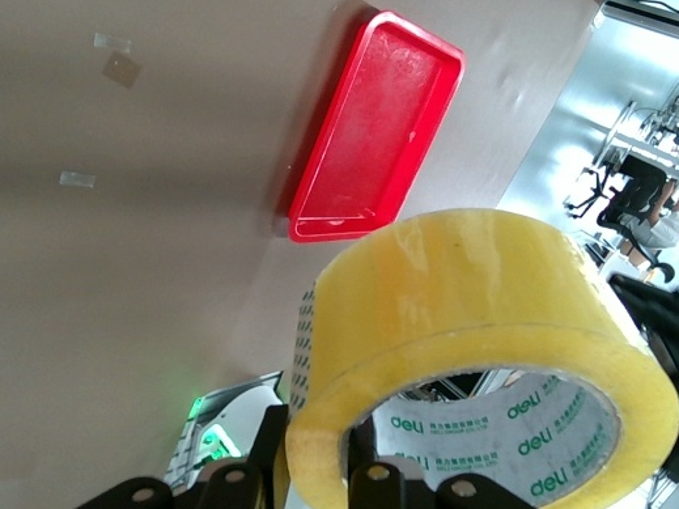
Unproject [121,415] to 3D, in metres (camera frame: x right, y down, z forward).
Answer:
(-0.310, 0.228, 0.730)

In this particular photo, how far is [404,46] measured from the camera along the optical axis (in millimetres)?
726

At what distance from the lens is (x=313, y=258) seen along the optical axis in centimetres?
86.8

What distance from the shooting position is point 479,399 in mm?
205

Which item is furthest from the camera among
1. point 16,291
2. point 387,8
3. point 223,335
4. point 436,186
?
point 436,186

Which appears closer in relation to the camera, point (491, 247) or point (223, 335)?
point (491, 247)

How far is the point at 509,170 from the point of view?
51.88 inches

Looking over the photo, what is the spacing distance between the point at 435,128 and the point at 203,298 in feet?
1.558

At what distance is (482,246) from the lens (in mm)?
137

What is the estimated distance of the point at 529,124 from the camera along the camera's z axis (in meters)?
1.246

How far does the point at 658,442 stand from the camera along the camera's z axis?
0.146 m

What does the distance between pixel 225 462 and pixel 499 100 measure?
3.472 ft

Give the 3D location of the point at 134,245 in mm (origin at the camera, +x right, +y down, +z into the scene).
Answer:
(-235, -11, 584)

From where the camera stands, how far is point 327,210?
811 mm

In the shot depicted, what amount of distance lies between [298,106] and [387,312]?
561 millimetres

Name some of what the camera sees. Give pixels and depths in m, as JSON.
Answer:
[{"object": "tape", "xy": [479, 329], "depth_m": 0.118}]

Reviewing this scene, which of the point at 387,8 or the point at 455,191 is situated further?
the point at 455,191

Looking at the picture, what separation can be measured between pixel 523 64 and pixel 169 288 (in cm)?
84.5
